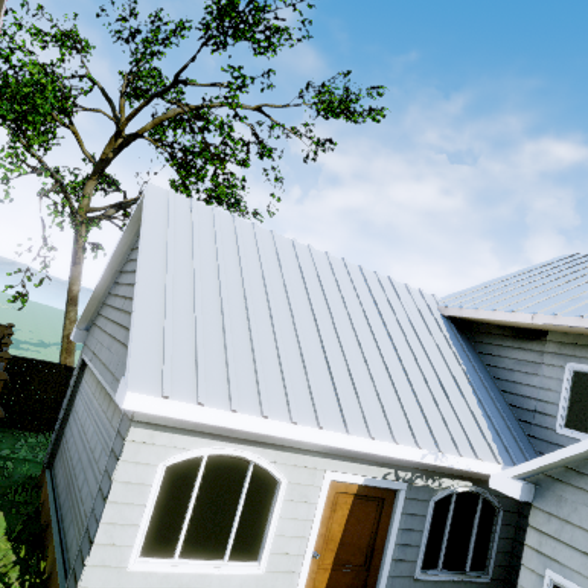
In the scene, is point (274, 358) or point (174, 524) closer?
point (174, 524)

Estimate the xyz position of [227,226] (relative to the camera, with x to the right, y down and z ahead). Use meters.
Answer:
(-1.34, -1.40, 9.70)

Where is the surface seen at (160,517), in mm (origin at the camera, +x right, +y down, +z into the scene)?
(-1758, 2900, 6642)

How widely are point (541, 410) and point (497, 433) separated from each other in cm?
122

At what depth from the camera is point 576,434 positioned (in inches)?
375

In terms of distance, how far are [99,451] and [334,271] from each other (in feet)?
18.8

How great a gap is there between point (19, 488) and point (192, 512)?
216 inches

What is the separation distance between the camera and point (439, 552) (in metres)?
9.17

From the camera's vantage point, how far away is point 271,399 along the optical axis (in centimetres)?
705

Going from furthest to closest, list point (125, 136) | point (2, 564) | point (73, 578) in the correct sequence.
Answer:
point (125, 136)
point (2, 564)
point (73, 578)

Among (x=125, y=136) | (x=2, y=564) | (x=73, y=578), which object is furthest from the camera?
(x=125, y=136)

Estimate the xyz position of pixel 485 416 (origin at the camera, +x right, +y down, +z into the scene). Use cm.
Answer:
(382, 240, 1001)

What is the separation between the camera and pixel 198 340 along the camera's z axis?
22.9 feet

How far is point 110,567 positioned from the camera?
6.31 m

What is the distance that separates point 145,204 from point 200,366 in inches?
140

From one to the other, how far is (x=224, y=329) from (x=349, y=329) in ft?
9.69

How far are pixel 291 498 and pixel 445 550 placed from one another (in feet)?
11.9

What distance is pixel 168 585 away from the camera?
21.9ft

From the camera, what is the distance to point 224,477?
7065 mm

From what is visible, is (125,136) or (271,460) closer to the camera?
(271,460)

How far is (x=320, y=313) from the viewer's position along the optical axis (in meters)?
9.34

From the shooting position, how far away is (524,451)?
9798mm

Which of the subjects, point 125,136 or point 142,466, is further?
point 125,136
